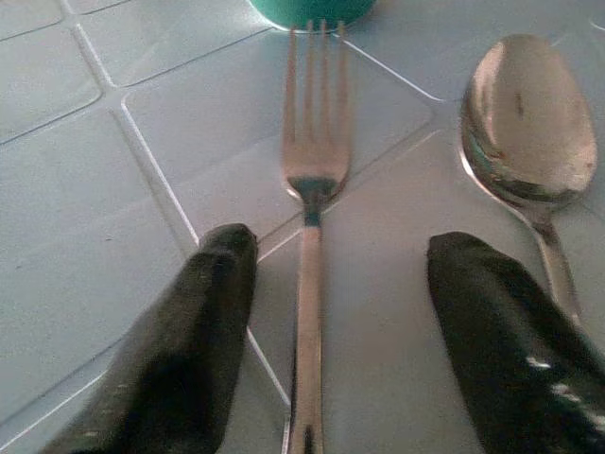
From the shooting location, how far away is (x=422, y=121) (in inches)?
5.32

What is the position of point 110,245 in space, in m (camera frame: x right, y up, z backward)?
(-0.053, -0.007, -0.106)

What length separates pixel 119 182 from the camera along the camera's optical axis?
122 millimetres

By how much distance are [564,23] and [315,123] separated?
0.140 m

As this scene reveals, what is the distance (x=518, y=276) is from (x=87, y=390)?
9.2 centimetres

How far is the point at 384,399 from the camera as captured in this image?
0.079m

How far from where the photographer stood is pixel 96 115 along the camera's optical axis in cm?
14.5

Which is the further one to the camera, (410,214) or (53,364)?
(410,214)

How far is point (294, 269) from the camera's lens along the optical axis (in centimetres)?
9.9

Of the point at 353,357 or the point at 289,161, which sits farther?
the point at 289,161

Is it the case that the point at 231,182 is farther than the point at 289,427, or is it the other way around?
the point at 231,182

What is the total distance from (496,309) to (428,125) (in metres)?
0.082

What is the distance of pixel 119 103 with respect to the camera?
0.150 meters

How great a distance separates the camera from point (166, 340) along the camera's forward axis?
0.064m

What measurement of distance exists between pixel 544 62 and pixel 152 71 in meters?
0.148

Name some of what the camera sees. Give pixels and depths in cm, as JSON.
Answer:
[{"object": "spoon", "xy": [525, 124], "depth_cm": 11.3}, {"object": "fork", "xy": [312, 181], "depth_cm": 11.7}]

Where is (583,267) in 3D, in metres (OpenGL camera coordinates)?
(0.072, -0.011, -0.096)

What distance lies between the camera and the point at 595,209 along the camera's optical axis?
10.5 cm
